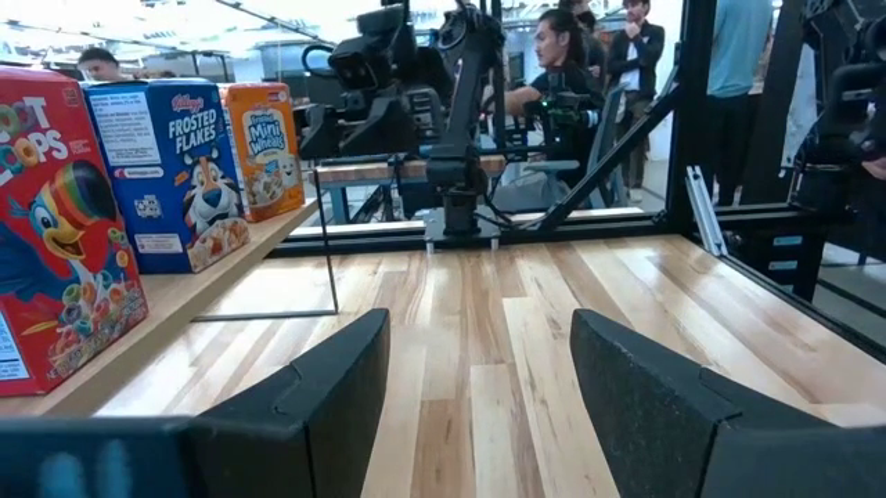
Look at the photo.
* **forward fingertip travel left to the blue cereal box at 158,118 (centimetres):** 18.1
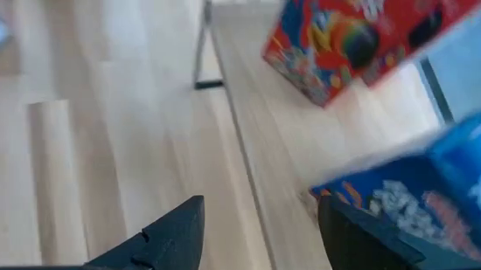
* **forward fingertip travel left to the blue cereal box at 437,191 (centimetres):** 1.0
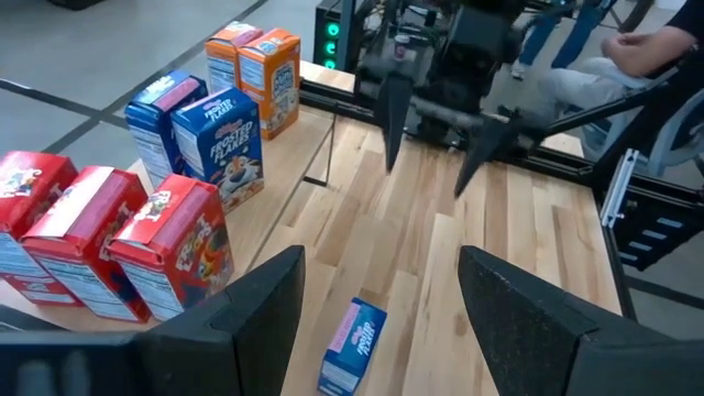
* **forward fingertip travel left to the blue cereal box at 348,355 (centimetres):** 17.5
